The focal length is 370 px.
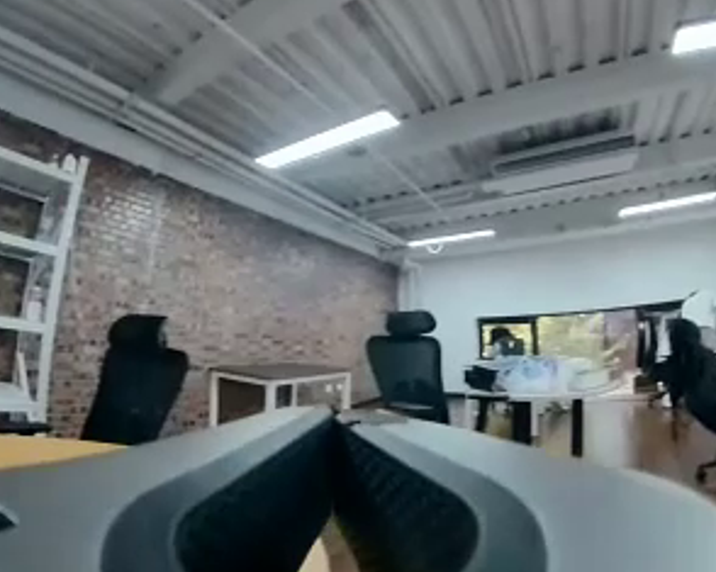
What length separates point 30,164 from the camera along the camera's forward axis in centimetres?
135.2

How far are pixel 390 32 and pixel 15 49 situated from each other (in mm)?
2277

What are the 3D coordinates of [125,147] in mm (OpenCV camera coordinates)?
(-1756, -1001, 2323)

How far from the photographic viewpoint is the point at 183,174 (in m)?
2.785

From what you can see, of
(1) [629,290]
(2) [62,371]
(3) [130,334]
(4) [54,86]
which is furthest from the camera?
(1) [629,290]

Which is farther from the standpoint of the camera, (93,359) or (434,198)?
(434,198)

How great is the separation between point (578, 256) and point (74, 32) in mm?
5687

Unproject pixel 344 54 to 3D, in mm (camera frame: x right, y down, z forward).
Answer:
(-75, -1510, 2107)

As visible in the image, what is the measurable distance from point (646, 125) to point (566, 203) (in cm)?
167.4

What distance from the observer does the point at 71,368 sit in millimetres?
2028

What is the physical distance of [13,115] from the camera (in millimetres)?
1617

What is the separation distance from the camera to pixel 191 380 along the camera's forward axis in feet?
9.339

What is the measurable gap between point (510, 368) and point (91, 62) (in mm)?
3406

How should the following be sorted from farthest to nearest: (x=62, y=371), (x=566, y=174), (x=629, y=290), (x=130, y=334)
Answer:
(x=629, y=290)
(x=566, y=174)
(x=62, y=371)
(x=130, y=334)

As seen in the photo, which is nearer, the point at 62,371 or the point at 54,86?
the point at 54,86

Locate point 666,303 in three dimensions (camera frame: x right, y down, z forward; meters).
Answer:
(3.950, 0.350, 4.032)

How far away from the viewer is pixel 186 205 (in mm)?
2840

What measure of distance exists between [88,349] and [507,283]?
4821 mm

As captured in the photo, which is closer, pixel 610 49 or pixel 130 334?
pixel 130 334

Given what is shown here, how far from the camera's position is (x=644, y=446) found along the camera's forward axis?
2.541 metres

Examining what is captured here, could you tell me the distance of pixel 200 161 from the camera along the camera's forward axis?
276.8 centimetres

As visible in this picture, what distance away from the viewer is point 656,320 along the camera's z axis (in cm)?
407.2

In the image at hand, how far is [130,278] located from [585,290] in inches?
199.37
